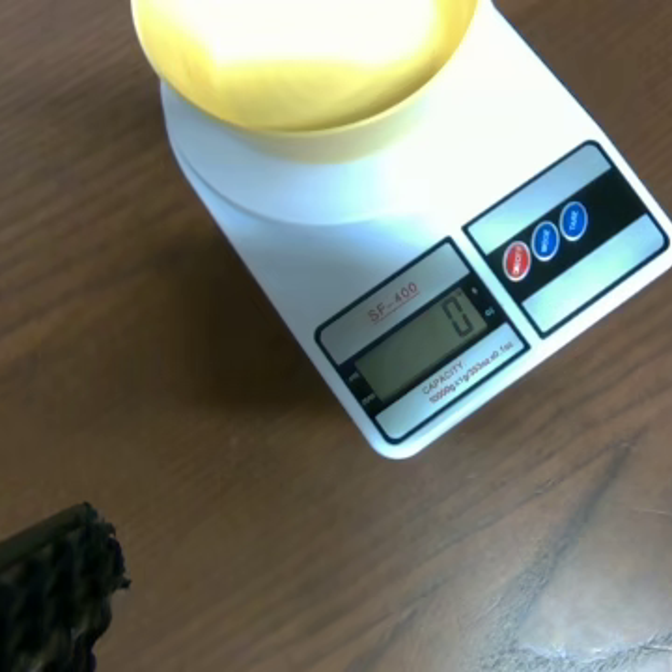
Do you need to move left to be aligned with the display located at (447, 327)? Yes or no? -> no
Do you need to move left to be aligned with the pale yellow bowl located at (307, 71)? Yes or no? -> yes
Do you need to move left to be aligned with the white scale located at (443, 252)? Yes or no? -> no
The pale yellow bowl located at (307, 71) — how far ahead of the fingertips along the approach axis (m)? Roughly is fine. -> I'd say 0.19m.
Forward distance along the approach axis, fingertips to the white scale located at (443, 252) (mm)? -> It's 161mm.
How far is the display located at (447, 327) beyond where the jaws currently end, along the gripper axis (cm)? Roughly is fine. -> Looks like 15cm.
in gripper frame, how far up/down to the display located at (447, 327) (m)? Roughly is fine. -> Go 0.03m down.
